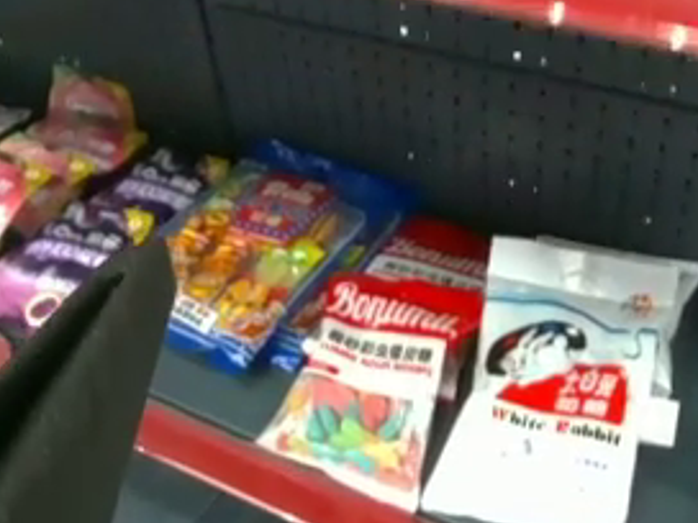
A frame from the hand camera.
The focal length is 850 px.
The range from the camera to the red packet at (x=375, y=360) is 61.2 cm.
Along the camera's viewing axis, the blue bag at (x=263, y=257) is 70.1 cm out.
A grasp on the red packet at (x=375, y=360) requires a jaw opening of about 10.2 cm.
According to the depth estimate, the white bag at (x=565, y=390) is 58.2 cm from the camera.
